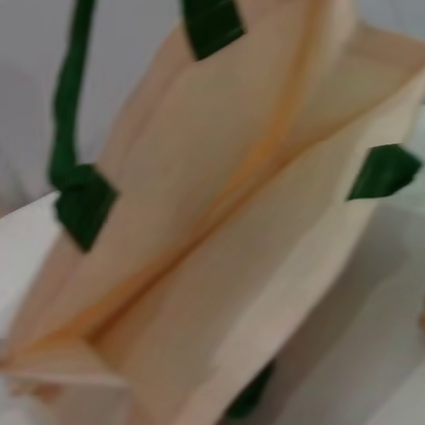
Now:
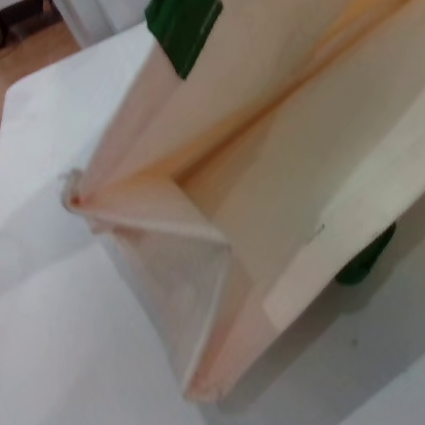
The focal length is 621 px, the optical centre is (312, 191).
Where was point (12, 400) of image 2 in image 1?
out of view
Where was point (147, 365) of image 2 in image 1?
out of view
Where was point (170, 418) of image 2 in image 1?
out of view
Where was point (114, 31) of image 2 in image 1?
[29, 201]
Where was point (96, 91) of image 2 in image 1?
[9, 260]
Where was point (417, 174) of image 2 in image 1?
[286, 316]
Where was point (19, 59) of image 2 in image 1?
out of view
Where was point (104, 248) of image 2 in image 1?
[14, 412]
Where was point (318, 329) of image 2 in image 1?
out of view
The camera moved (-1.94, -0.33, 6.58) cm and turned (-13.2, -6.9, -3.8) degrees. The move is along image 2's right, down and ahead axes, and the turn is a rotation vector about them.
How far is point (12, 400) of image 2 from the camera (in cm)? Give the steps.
Match in image 1: out of view, so can't triangulate
Estimated depth ≈ 33.4 cm
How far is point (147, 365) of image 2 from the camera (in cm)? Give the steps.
Match in image 1: out of view, so can't triangulate
Estimated depth ≈ 32.1 cm
